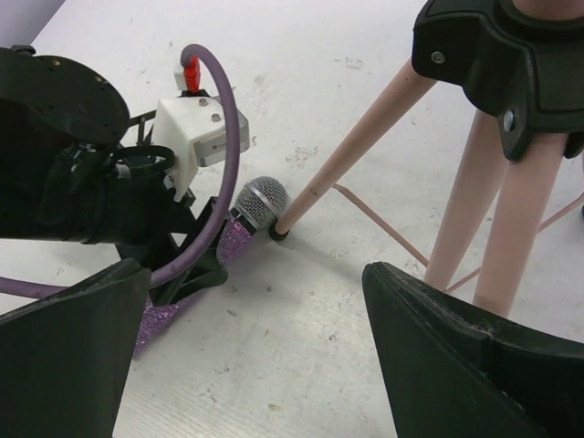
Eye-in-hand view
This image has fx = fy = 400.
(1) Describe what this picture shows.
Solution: A black robotic gripper with a purple cable is near a microphone with a glittery purple handle, lying on a scuffed white surface beside the pink legs of a stand.
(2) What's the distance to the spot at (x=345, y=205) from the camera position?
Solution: 42.2 cm
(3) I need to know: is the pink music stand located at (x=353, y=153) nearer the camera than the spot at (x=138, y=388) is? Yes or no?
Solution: yes
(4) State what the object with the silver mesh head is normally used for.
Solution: Amplifying or recording sound
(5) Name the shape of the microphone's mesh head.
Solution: Rounded, like a ball
